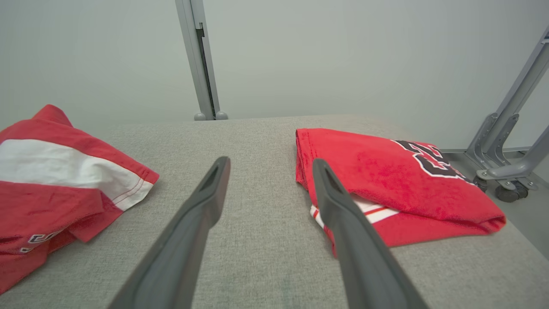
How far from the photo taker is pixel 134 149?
312 millimetres

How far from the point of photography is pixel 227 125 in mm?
390

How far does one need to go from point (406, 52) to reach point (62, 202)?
2.565 ft

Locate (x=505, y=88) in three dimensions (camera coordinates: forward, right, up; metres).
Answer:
(0.662, 0.784, 0.208)

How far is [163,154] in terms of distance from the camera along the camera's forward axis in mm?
300

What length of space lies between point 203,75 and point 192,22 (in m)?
0.14

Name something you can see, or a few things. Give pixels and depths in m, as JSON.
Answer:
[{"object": "folded red jersey", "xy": [399, 184], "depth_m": 0.220}]

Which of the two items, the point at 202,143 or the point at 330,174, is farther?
the point at 202,143

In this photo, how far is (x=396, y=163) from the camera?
0.24 metres

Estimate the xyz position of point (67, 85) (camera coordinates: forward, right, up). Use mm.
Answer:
(604, -612, 194)

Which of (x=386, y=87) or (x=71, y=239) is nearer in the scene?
(x=71, y=239)

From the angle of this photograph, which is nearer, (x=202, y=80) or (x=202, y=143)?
(x=202, y=143)

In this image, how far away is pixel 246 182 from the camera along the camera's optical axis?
0.25 meters

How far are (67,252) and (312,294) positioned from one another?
22.0 cm

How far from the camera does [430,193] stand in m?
0.21

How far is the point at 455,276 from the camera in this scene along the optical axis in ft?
0.55

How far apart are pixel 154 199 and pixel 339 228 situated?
0.22 m

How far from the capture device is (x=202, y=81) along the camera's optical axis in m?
0.63
